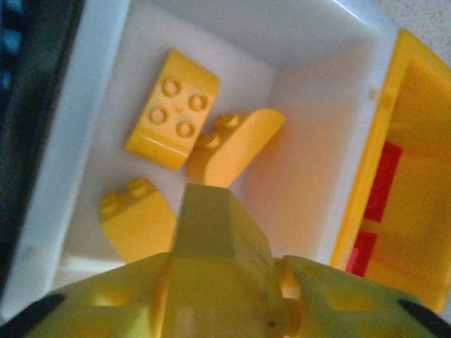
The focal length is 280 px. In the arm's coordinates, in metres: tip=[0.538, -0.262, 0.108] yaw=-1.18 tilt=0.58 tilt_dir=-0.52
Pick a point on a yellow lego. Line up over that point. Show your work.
Yellow lego: at (215, 232)
Where the gripper would land: (229, 269)
Offset right in the image ≈ -0.007 m
Offset up in the image ≈ 0.016 m
Image right, in the arm's axes = (cos(yaw), sin(yaw)) = (cos(-1.18), sin(-1.18)) = (0.381, -0.925)
Image up, in the arm's axes = (-sin(yaw), cos(yaw)) = (0.925, 0.381)
Move = offset right * image right + offset up * image up = -0.007 * (0.381, -0.925) + 0.016 * (0.925, 0.381) = (0.012, 0.013) m
Target = tip + move = (0.538, -0.262) + (0.012, 0.013) = (0.550, -0.249) m
Distance to move = sqrt(0.012^2 + 0.013^2) = 0.018 m
Already lined up (within 0.02 m)? 0.018 < 0.02, so yes
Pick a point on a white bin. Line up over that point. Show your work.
White bin: at (310, 91)
Where the gripper would land: (229, 269)
Offset right in the image ≈ 0.068 m
Offset up in the image ≈ 0.069 m
Image right, in the arm's axes = (cos(yaw), sin(yaw)) = (cos(-1.18), sin(-1.18)) = (0.381, -0.925)
Image up, in the arm's axes = (-sin(yaw), cos(yaw)) = (0.925, 0.381)
Move = offset right * image right + offset up * image up = 0.068 * (0.381, -0.925) + 0.069 * (0.925, 0.381) = (0.090, -0.037) m
Target = tip + move = (0.538, -0.262) + (0.090, -0.037) = (0.628, -0.299) m
Distance to move = sqrt(0.090^2 + (-0.037)^2) = 0.097 m
Already lined up (within 0.02 m)? 0.097 >= 0.02, so no
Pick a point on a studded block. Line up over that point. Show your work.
Studded block: at (173, 109)
Where the gripper would land: (229, 269)
Offset right in the image ≈ -0.001 m
Offset up in the image ≈ 0.059 m
Image right, in the arm's axes = (cos(yaw), sin(yaw)) = (cos(-1.18), sin(-1.18)) = (0.381, -0.925)
Image up, in the arm's axes = (-sin(yaw), cos(yaw)) = (0.925, 0.381)
Move = offset right * image right + offset up * image up = -0.001 * (0.381, -0.925) + 0.059 * (0.925, 0.381) = (0.054, 0.023) m
Target = tip + move = (0.538, -0.262) + (0.054, 0.023) = (0.592, -0.239) m
Distance to move = sqrt(0.054^2 + 0.023^2) = 0.059 m
Already lined up (within 0.02 m)? 0.059 >= 0.02, so no
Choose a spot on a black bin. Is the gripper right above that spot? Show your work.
Black bin: at (32, 105)
Where the gripper would land: (229, 269)
Offset right in the image ≈ -0.054 m
Offset up in the image ≈ 0.053 m
Image right, in the arm's axes = (cos(yaw), sin(yaw)) = (cos(-1.18), sin(-1.18)) = (0.381, -0.925)
Image up, in the arm's axes = (-sin(yaw), cos(yaw)) = (0.925, 0.381)
Move = offset right * image right + offset up * image up = -0.054 * (0.381, -0.925) + 0.053 * (0.925, 0.381) = (0.028, 0.070) m
Target = tip + move = (0.538, -0.262) + (0.028, 0.070) = (0.566, -0.192) m
Distance to move = sqrt(0.028^2 + 0.070^2) = 0.075 m
Lined up (within 0.02 m)? 0.075 >= 0.02, so no
